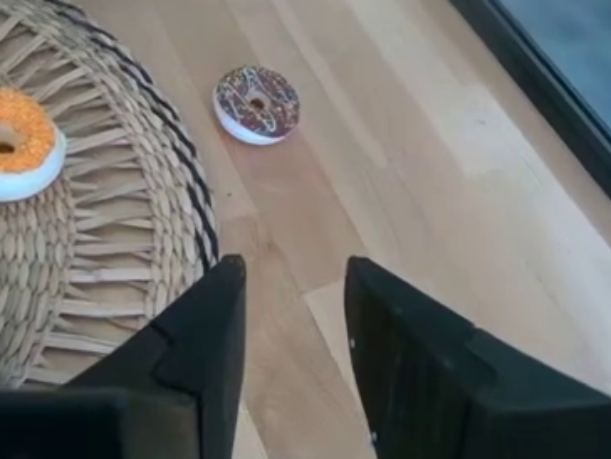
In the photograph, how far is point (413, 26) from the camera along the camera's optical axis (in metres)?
0.40

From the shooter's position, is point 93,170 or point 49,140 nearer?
point 49,140

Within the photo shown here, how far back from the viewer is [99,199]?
243 mm

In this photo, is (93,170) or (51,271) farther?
(93,170)

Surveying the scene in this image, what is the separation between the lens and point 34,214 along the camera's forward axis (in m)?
0.23

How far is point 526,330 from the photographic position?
0.30 m

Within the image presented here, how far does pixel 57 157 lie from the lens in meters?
0.23

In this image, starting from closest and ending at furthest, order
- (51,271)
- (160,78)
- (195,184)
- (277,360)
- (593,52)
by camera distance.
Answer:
(51,271)
(277,360)
(195,184)
(160,78)
(593,52)

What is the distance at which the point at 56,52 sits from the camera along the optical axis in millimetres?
274

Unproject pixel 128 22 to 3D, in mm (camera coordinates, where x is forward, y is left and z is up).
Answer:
(308, 105, 122)

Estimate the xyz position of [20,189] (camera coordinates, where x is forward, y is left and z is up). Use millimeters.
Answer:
(216, 119, 17)

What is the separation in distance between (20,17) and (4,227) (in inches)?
5.10

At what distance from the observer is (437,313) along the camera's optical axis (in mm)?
84

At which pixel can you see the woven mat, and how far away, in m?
[106,219], 0.239 m

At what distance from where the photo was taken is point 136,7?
0.32 m

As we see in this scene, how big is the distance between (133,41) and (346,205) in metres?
0.15

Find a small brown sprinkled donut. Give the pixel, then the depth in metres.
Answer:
[257,103], 0.296 metres

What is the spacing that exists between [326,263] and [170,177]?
88mm

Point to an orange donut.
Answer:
[0, 140]

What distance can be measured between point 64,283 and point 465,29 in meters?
0.35
